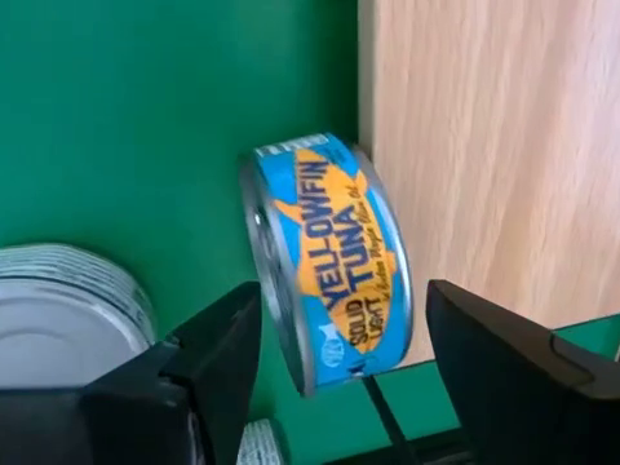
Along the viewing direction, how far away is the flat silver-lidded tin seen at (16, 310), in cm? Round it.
14 centimetres
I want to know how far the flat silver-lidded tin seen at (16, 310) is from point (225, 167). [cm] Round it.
9 centimetres
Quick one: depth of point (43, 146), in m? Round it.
0.15 metres
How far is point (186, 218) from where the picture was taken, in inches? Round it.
7 inches
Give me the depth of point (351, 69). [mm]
171 millimetres
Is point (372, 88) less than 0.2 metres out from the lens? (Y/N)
Y
